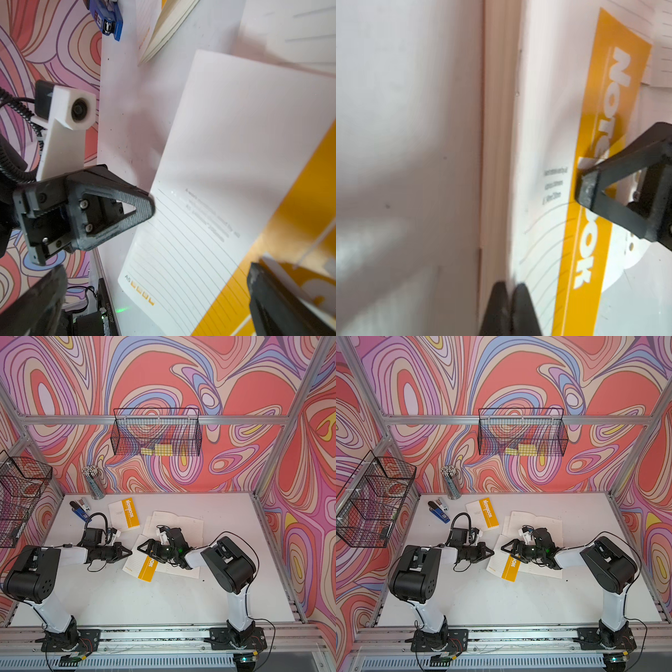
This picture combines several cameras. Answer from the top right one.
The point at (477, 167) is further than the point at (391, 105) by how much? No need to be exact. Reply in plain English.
Behind the point at (391, 105), at a greater camera distance, sits the point at (477, 167), by 0.03 m.
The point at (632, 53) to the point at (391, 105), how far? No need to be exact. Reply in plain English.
The real-world distance between the point at (632, 53) and the point at (391, 105) is approximately 0.17 m.
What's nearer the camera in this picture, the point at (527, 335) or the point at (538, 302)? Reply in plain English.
Of the point at (527, 335) and the point at (538, 302), the one in front from the camera's view is the point at (527, 335).
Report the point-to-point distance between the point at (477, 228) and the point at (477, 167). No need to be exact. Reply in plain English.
The straight-line distance between the point at (477, 228) and the point at (477, 167) is 0.02 m.
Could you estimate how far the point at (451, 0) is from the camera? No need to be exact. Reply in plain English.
In this image, the depth of the point at (451, 0) is roughly 0.10 m.
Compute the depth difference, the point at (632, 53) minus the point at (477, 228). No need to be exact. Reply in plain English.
The range offset of the point at (632, 53) beyond the point at (477, 228) is 0.08 m.
